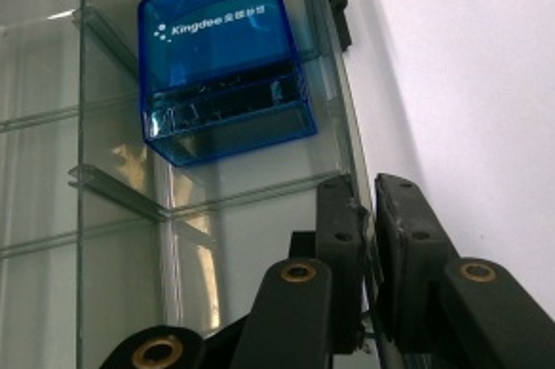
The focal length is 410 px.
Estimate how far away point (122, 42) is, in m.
0.129
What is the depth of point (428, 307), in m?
0.078
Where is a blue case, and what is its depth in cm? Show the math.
Pixel: (225, 105)
Endpoints: (141, 83), (295, 48)
Size in the image = √((295 − 141)² + (83 − 48)²) = 158 px
Actual size ≈ 4.9 cm
Depth = focal length × actual size ÷ size in the image = 410 × 4.9 ÷ 158 = 12.7 cm
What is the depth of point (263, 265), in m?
0.128
